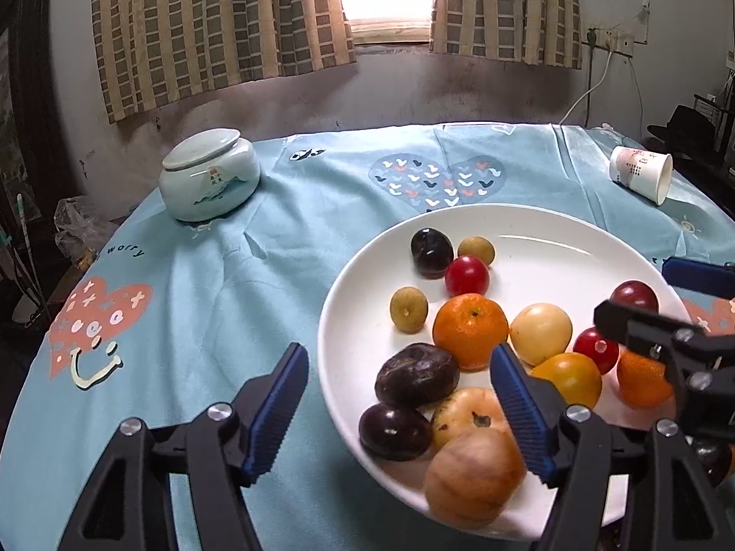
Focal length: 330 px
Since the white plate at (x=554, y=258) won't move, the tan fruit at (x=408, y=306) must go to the right in the image to meet it.
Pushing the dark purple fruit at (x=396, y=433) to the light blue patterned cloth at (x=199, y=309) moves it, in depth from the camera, farther
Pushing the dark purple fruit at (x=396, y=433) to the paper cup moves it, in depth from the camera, farther
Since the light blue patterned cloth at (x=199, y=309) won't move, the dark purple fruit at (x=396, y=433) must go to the left in the image to meet it.
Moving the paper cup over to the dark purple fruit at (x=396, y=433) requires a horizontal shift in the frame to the left.
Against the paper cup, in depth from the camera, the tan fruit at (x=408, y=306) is closer.
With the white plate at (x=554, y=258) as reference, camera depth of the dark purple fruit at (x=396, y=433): closer.
